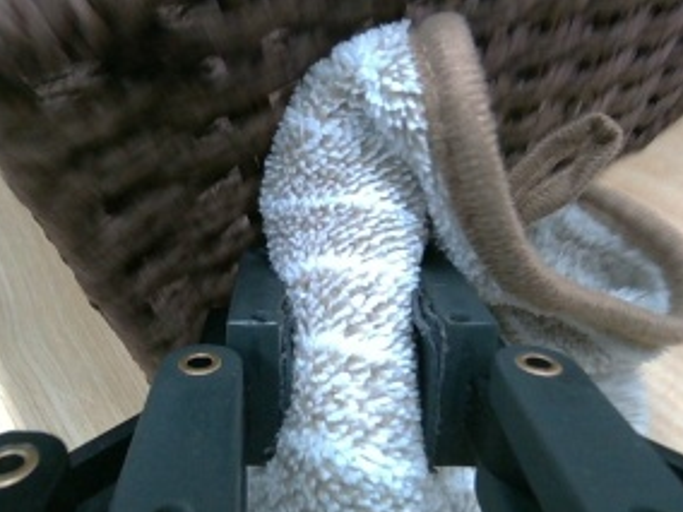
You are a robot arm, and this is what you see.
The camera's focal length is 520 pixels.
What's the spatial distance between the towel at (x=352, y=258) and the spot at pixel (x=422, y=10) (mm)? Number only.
41
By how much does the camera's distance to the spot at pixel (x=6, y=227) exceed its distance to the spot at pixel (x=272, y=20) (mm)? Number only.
100
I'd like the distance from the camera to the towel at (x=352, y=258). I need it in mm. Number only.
84
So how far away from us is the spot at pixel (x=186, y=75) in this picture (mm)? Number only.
84
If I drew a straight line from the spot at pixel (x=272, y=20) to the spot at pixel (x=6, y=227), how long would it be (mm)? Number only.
157
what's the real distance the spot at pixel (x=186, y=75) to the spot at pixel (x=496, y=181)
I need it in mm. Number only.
53
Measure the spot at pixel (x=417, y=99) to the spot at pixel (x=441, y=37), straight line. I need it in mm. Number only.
11
